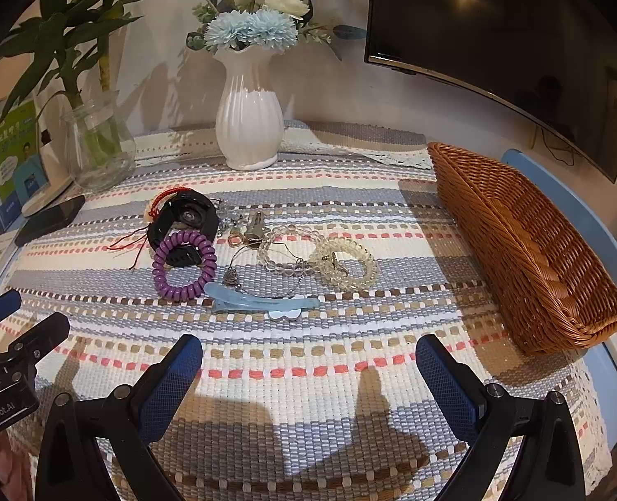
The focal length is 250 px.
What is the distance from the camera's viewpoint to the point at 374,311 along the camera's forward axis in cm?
17.3

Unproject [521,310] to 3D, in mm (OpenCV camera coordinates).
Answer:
(156, 42, 134)

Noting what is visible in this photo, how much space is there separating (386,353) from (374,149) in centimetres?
35.3

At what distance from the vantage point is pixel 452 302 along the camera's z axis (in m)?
0.180

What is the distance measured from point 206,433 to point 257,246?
15.5 cm

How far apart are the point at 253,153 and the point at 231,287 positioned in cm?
20.2

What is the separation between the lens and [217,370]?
135 millimetres

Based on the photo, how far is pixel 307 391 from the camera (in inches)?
5.10

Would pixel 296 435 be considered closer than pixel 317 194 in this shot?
Yes

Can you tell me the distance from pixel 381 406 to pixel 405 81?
1.583 ft

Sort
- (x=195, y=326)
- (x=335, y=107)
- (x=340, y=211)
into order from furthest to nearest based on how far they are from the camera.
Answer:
(x=335, y=107), (x=340, y=211), (x=195, y=326)

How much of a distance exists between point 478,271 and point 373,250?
0.360 ft

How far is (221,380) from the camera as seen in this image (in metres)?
0.131

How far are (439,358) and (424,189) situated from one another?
29.6 cm

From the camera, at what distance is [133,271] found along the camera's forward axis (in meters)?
0.190

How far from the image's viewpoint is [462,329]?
0.524 feet

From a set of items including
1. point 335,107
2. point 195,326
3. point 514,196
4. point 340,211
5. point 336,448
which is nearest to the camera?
point 336,448

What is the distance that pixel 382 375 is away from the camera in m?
0.137

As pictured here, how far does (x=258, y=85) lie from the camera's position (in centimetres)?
26.4

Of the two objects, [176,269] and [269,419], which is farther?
[176,269]

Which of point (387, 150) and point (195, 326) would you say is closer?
point (195, 326)

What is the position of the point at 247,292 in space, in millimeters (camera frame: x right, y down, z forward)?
(-45, 31, 182)

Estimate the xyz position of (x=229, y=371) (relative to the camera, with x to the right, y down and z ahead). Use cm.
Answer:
(-4.8, 7.3, 13.6)
